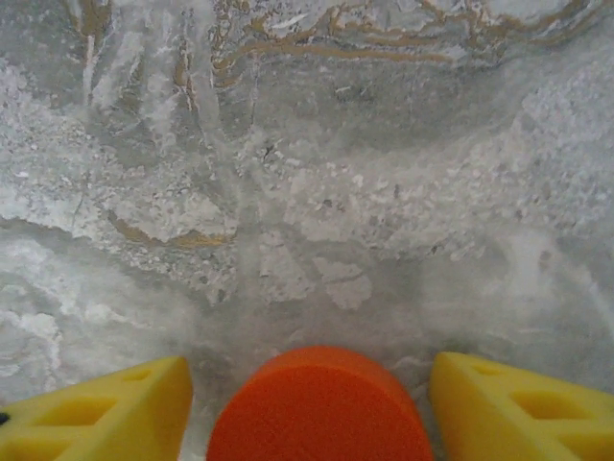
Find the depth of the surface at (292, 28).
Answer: roughly 108 mm
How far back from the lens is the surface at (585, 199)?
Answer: roughly 93 mm
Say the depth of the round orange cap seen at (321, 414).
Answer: roughly 78 mm
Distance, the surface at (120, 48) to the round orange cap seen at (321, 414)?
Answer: roughly 119 mm
